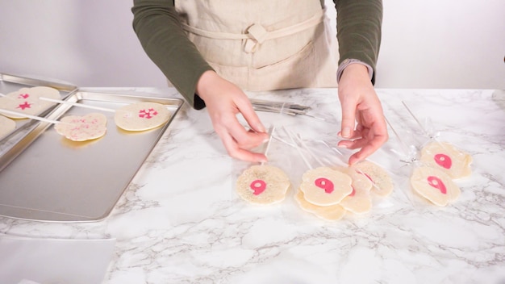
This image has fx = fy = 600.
Give me the depth of the cookie on baking sheet near x=141, y=116.
a) 45.5 in
b) 96.4 in
a) 45.5 in
Give me the depth of the apron tie near x=259, y=31.
a) 76.6 in
b) 125.9 in
c) 46.6 in
c) 46.6 in
Give me the depth of the cookie lollipop near x=263, y=182.
a) 38.4 in
b) 71.7 in
a) 38.4 in
Give me the depth of the white stick near x=77, y=104.
a) 83.2 in
b) 145.5 in
c) 47.5 in
c) 47.5 in
Give me the depth of pixel x=464, y=234.
a) 17.0 in
b) 35.2 in
b) 35.2 in
